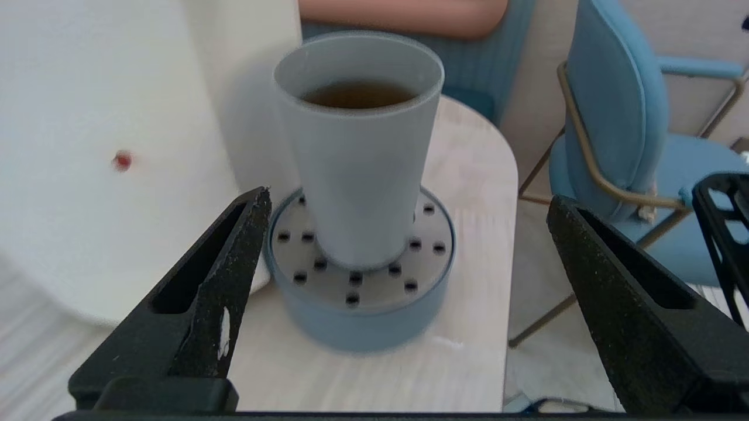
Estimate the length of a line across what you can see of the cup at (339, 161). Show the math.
Actual size: about 12.5 cm
Edge pixels: (320, 249), (368, 31)
Apparent size = sqrt((368 - 320)^2 + (249 - 31)^2) = 223 px
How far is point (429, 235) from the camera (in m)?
0.25
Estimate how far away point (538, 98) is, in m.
1.16
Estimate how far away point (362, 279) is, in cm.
22.6
